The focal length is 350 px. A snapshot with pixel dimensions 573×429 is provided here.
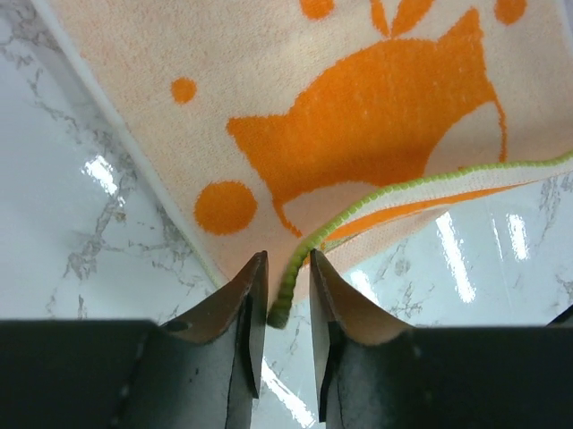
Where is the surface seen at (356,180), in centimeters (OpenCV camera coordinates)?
(3.7, -2.0, 19.8)

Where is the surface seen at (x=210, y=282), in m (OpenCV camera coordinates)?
(-0.045, 0.037, 0.194)

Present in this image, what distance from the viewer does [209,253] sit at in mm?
186

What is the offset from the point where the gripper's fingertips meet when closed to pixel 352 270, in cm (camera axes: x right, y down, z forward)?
(4.1, 1.7, 7.8)

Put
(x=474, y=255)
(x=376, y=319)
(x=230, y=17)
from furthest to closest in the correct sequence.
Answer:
(x=474, y=255) → (x=230, y=17) → (x=376, y=319)

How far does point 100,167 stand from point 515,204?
278mm

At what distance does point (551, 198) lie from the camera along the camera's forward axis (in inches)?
10.97

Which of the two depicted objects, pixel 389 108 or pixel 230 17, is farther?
pixel 389 108

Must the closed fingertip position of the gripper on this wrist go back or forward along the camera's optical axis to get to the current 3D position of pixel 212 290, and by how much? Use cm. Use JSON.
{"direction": "forward", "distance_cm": 4.7}

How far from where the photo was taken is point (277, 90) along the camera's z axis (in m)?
0.174

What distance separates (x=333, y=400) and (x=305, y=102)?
0.139m

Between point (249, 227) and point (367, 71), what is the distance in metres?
0.103

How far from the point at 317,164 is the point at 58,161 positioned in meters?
0.121

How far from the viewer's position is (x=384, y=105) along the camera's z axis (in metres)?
0.193

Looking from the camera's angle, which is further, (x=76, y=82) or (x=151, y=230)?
(x=151, y=230)

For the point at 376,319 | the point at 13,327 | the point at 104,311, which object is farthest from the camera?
the point at 104,311

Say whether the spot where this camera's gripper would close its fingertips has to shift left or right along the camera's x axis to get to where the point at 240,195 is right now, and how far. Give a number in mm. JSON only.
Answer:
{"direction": "left", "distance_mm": 24}

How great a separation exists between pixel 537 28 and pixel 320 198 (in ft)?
0.539

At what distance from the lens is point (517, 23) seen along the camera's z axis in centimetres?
20.1

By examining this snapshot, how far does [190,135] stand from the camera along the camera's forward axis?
167 millimetres

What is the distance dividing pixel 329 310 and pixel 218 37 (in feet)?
0.438

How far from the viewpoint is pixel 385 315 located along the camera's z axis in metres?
0.082

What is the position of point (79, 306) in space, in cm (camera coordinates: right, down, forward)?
(-10.6, 4.5, 17.3)

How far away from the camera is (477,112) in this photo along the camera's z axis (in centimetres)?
20.9

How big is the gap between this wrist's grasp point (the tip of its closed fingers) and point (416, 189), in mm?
70

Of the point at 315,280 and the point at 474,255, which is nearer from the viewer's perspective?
the point at 315,280

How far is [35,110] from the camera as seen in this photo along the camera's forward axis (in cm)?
14.3
